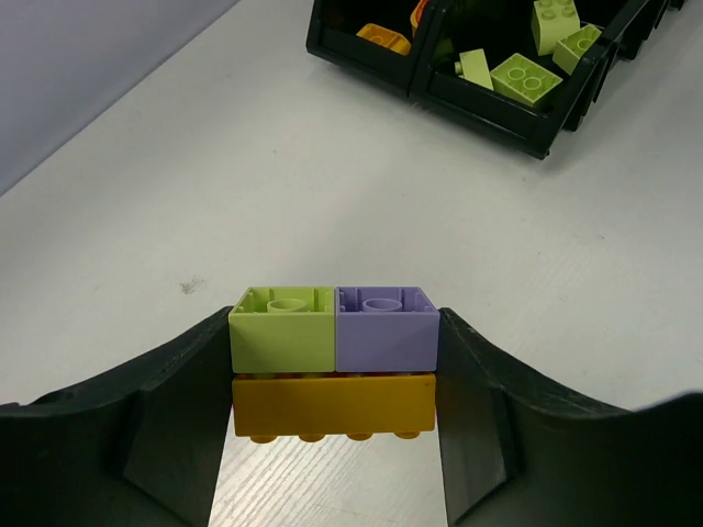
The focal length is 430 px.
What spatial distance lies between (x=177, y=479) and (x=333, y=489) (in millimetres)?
184

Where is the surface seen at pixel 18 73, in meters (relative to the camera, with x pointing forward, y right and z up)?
(0.426, -0.330, 0.198)

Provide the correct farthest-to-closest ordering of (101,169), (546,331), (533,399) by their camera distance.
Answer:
1. (101,169)
2. (546,331)
3. (533,399)

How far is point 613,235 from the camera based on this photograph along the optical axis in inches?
11.37

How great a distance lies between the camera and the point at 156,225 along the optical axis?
375 mm

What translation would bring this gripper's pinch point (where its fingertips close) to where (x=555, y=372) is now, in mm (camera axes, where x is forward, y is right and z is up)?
(109, 132, -45)

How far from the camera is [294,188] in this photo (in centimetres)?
36.2

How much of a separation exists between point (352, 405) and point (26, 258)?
0.40m

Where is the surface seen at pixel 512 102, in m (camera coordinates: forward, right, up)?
(0.299, 0.116, 0.117)

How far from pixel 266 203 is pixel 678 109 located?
328 mm

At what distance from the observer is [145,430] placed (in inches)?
3.13

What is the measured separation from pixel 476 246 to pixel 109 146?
0.38 m

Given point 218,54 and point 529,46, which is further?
point 218,54

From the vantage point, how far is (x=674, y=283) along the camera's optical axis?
0.27m

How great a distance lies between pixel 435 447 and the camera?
0.832ft

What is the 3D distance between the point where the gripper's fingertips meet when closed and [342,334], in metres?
0.02

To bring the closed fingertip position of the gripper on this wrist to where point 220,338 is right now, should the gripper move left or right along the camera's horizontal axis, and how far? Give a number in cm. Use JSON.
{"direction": "left", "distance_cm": 3.1}

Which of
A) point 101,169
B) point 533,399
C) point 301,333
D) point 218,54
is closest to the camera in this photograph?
point 533,399

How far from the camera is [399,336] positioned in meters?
0.13

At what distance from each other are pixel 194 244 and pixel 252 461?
18.0 cm

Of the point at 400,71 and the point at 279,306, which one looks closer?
the point at 279,306

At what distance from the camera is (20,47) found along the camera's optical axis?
0.42m

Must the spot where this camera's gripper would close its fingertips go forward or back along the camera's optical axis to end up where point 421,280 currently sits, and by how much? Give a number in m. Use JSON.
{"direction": "forward", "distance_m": 0.153}

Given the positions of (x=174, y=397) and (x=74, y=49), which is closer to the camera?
(x=174, y=397)

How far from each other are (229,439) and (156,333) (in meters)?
0.10

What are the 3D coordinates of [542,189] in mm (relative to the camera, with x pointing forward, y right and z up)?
(315, 144, 60)

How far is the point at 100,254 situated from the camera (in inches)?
14.72
